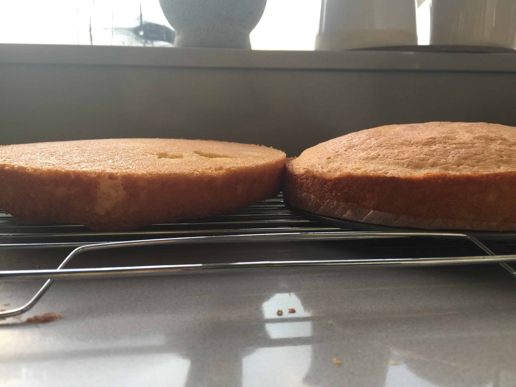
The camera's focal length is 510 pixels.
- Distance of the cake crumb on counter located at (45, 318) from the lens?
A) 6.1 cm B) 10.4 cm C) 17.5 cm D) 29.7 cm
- D
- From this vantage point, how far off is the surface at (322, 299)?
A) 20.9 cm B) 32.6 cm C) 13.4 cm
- B
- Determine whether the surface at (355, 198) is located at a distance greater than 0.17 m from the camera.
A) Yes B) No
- A
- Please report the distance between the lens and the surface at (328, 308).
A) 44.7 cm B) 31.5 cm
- B
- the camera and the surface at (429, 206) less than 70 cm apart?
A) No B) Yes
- B
